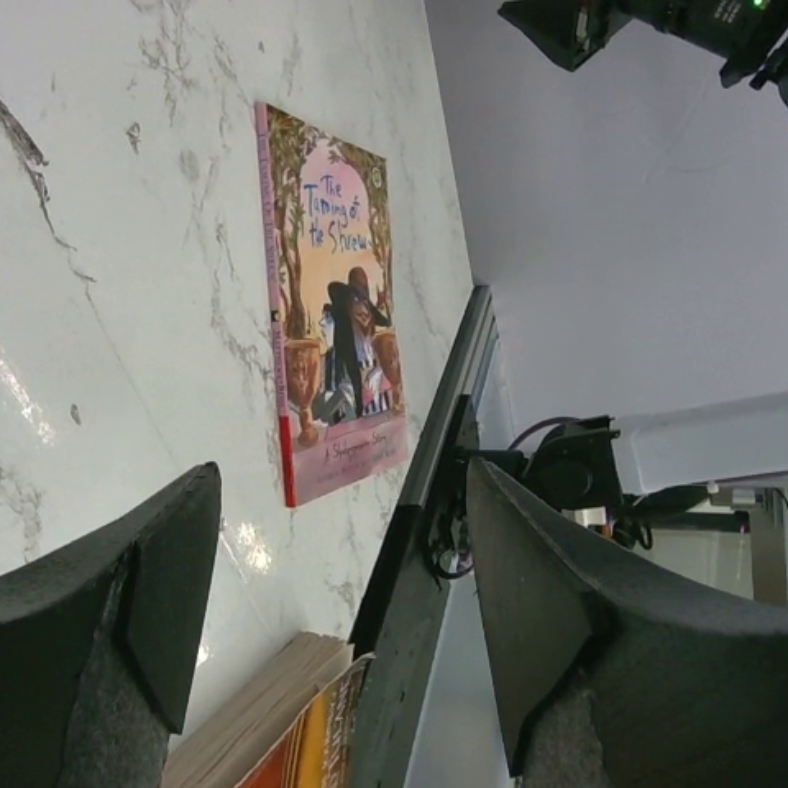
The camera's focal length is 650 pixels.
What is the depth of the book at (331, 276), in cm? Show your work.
Actual size ≈ 19.5 cm
Edge pixels: (320, 130), (347, 482)
Size in pixels = √((347 - 320)² + (482 - 130)²) = 353 px
Depth = focal length × actual size / size in pixels = 650 × 19.5 / 353 = 35.9 cm
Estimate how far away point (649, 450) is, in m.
0.503
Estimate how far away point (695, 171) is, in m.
0.651
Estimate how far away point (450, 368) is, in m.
0.638
